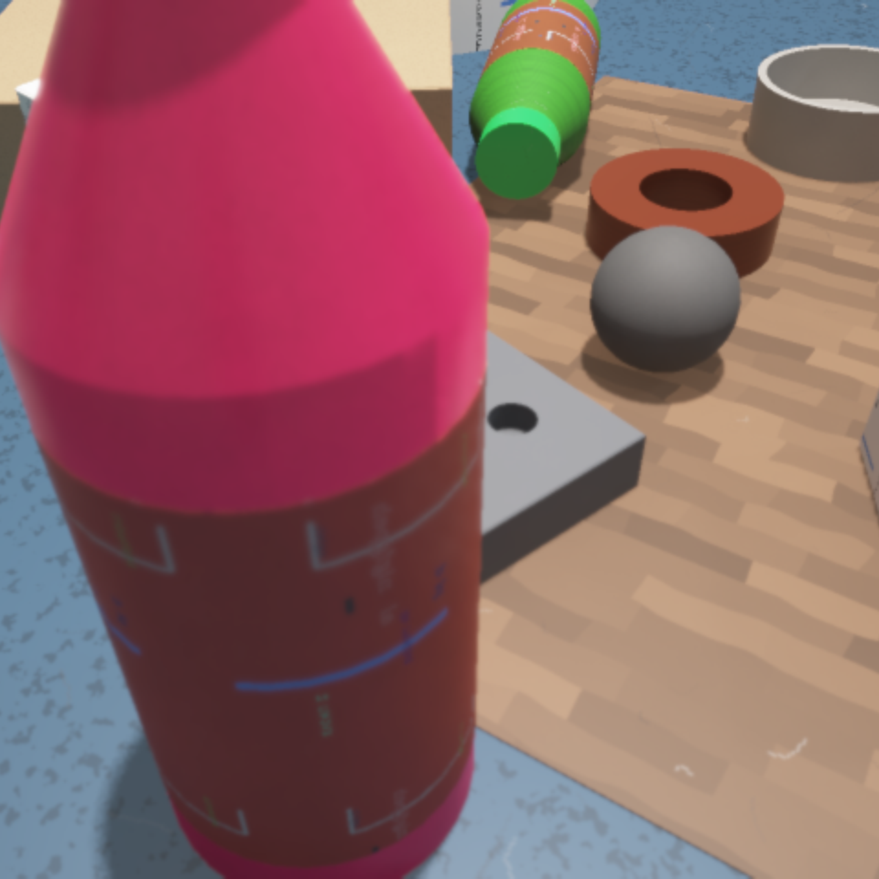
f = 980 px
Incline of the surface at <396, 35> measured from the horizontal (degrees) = 0 deg
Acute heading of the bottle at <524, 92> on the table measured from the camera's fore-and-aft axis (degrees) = 11 deg
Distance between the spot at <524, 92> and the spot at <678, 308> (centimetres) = 13.5 cm
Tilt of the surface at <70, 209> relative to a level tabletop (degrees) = 61 deg
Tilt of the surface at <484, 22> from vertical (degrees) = 0 deg
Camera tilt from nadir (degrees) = 49 deg
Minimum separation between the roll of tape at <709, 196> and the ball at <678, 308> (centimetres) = 2.2 cm
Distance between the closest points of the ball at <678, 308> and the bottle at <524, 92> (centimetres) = 6.9 cm
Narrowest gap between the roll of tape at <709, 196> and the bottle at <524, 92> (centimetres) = 1.3 cm
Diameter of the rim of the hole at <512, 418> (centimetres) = 1.3 cm
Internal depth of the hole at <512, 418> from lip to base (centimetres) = 0.9 cm
